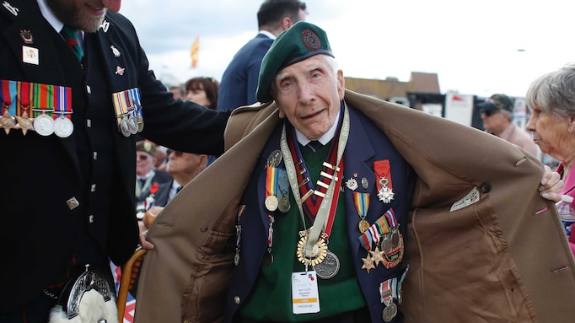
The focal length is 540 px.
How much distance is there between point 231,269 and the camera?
8.58 feet

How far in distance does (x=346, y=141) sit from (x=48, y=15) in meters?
1.33

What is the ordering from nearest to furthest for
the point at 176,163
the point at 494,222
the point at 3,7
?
1. the point at 3,7
2. the point at 494,222
3. the point at 176,163

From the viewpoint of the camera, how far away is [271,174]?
244cm

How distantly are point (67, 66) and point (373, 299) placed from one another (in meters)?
1.55

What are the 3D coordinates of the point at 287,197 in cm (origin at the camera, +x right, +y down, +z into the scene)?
(0, 16, 241)

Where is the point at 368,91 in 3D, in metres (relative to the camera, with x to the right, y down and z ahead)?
(4.13, -3.56, 27.19)

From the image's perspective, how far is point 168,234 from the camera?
8.06 ft

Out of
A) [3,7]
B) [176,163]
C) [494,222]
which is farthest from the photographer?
[176,163]

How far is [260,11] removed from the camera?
4.59 m

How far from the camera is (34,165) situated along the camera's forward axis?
191cm

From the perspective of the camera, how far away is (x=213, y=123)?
2822 millimetres

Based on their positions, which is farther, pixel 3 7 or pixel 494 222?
pixel 494 222

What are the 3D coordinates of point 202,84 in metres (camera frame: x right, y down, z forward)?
(-0.75, -0.68, 4.71)

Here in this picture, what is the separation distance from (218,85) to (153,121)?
2.28m

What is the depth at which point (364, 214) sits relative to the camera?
233 centimetres

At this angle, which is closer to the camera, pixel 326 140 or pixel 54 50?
pixel 54 50

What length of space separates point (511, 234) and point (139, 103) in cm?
168

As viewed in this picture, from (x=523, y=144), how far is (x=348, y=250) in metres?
4.71

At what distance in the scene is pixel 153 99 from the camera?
8.84ft

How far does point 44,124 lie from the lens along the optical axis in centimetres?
190

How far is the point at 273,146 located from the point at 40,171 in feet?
3.45

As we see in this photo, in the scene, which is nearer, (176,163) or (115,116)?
(115,116)
